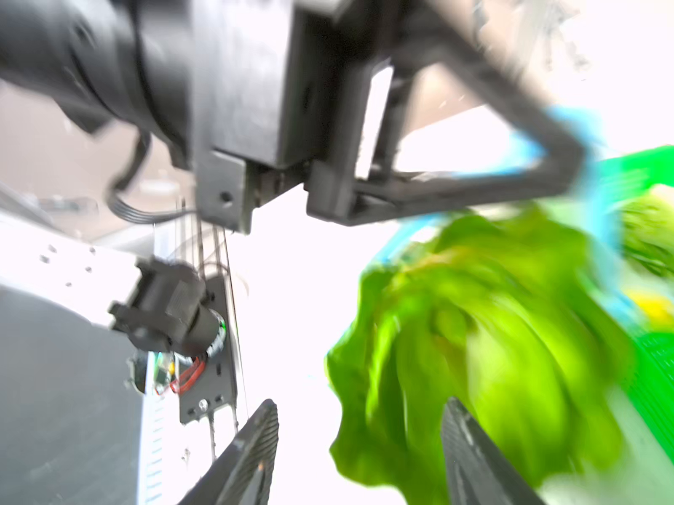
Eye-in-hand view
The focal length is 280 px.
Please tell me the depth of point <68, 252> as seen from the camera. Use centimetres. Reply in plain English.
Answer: The distance from the camera to point <68, 252> is 29.2 centimetres.
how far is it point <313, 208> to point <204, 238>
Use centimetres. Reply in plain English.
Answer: The distance from point <313, 208> to point <204, 238> is 51.8 centimetres.
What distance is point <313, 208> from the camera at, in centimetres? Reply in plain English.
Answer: Point <313, 208> is at a depth of 9.4 centimetres.
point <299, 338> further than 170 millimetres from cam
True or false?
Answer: True
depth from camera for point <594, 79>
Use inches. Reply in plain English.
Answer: Seen from the camera, point <594, 79> lies at a depth of 20.0 inches.
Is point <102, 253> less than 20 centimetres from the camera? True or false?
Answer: False
